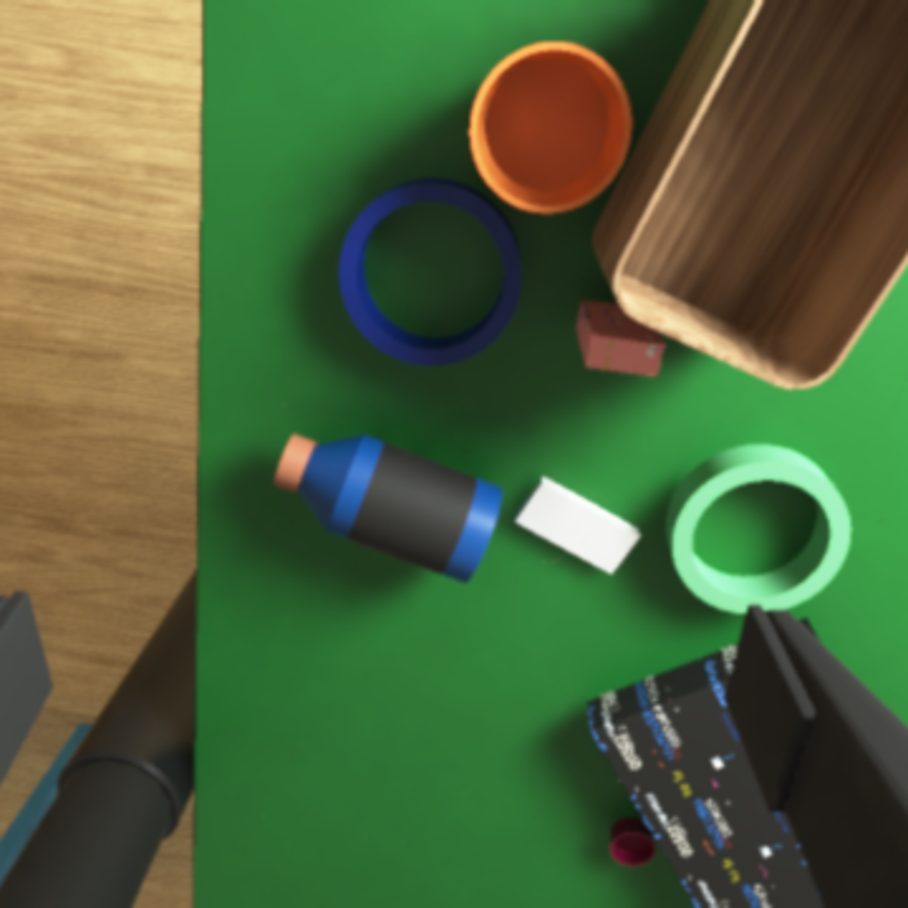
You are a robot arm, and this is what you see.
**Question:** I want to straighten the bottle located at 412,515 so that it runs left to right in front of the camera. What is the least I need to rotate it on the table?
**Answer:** about 22°

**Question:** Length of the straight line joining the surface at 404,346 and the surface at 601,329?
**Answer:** about 10.7 cm

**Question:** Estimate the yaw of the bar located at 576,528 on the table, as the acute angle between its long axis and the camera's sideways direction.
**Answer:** about 30°

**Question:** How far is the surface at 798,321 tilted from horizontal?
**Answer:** about 90°

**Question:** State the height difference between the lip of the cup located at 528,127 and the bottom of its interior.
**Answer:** about 5.4 cm

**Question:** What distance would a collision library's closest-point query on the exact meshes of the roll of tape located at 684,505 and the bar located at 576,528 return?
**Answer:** about 1.7 cm

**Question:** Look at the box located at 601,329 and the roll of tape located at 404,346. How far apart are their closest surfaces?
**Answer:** about 3.4 cm

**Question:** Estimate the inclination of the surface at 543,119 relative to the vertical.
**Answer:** about 90°

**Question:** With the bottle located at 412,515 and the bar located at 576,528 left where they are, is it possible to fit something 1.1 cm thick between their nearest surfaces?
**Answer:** yes

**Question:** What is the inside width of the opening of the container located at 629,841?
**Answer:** about 2.8 cm

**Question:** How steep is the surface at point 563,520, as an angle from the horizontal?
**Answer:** about 0°

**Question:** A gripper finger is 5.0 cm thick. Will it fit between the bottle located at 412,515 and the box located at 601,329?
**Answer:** yes

